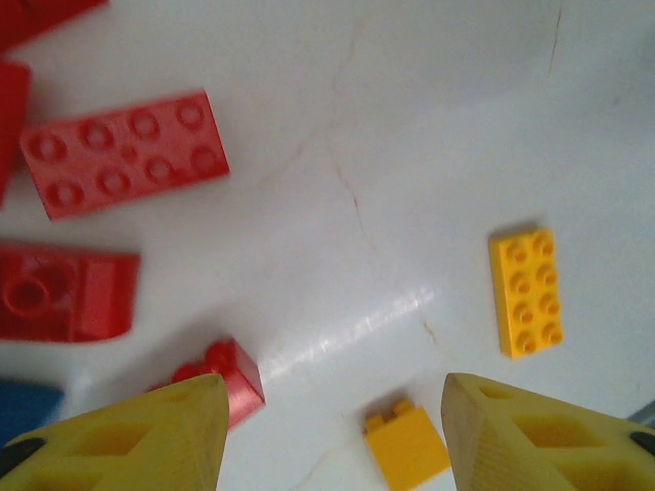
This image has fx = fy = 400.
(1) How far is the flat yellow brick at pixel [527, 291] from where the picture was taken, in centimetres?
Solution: About 20.1 centimetres.
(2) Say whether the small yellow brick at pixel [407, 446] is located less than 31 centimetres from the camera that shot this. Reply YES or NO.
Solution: YES.
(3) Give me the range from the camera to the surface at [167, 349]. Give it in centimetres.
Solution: It's roughly 17.0 centimetres from the lens.
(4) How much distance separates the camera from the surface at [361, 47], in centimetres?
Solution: Roughly 17.4 centimetres.
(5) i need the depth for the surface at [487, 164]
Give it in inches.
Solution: Somewhere near 7.8 inches.
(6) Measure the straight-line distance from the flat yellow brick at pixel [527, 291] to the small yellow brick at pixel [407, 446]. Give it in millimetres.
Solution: My estimate is 96 millimetres.
